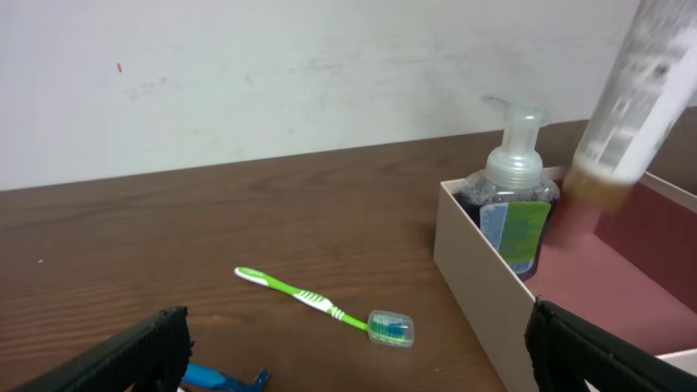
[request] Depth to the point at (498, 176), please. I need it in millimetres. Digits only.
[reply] 277
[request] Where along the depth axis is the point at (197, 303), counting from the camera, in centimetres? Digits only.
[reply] 33.4
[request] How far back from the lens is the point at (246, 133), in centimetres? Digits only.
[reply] 58.9
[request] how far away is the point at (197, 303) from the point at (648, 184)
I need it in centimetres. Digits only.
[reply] 42.9
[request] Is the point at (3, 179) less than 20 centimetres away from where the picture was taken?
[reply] No
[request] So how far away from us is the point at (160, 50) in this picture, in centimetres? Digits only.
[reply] 50.5
